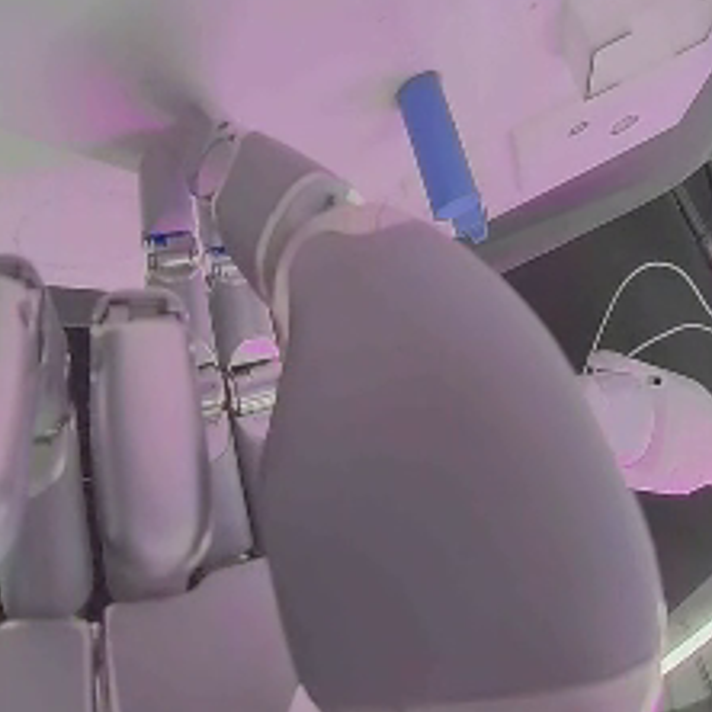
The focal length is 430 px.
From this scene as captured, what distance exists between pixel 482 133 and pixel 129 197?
173 millimetres

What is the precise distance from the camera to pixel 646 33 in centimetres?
12.9

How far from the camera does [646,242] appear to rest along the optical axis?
0.679m

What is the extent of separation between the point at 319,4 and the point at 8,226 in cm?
14.4

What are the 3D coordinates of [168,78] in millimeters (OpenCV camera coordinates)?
(-55, -64, 108)

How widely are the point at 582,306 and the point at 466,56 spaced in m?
0.679

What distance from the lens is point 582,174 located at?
0.359 meters

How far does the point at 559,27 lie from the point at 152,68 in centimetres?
15.3

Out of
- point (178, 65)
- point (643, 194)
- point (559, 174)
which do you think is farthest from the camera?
point (643, 194)

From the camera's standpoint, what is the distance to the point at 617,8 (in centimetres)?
11.7

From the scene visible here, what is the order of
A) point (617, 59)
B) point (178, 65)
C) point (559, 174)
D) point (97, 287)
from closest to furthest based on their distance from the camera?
point (178, 65) → point (617, 59) → point (97, 287) → point (559, 174)

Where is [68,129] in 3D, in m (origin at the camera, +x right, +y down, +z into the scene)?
(-0.090, -0.055, 0.108)

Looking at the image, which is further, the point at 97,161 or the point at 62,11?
the point at 97,161

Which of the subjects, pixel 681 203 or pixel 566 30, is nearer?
pixel 566 30

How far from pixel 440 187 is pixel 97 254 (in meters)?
0.168

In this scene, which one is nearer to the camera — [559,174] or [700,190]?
[559,174]

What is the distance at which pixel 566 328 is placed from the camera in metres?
0.731

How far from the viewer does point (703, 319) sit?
26.24 inches

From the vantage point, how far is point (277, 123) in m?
0.147

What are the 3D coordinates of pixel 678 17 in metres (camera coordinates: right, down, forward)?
(0.132, -0.103, 0.124)

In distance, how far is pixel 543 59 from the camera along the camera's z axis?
160 millimetres

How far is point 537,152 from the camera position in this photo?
24.7 centimetres

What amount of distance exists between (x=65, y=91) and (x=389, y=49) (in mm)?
104
